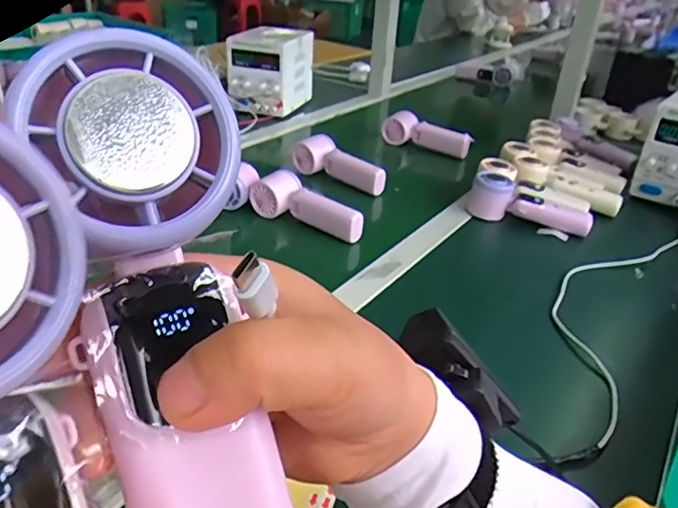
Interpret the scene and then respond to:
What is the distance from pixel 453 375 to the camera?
0.826ft

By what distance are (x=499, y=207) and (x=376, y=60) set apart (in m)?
0.79

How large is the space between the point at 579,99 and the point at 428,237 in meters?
0.79

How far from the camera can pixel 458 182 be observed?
109.3 centimetres

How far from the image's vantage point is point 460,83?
1.88 metres

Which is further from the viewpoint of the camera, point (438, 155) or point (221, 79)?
point (221, 79)

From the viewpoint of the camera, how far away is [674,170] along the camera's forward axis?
83.4 centimetres

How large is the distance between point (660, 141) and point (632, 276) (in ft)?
0.93

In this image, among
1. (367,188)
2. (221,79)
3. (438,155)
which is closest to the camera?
(367,188)

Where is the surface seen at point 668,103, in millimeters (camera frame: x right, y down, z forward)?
(497, -228, 844)

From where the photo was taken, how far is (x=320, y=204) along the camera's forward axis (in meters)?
0.73

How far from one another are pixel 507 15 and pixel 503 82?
1.05 meters

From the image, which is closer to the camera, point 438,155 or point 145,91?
point 145,91

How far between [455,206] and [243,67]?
1.945ft

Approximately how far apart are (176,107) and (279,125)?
107.0 cm

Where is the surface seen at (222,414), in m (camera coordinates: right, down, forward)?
(-0.028, 0.039, 0.134)

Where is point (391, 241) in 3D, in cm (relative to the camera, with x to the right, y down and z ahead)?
(10.8, -2.5, 114.2)

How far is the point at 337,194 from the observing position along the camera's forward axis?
3.086ft

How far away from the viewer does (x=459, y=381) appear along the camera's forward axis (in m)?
0.25

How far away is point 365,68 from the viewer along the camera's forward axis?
1.70 metres

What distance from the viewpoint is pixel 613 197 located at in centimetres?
84.9

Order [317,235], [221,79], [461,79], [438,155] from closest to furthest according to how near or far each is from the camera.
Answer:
[317,235] → [438,155] → [221,79] → [461,79]

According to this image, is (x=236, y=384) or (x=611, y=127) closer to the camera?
(x=236, y=384)
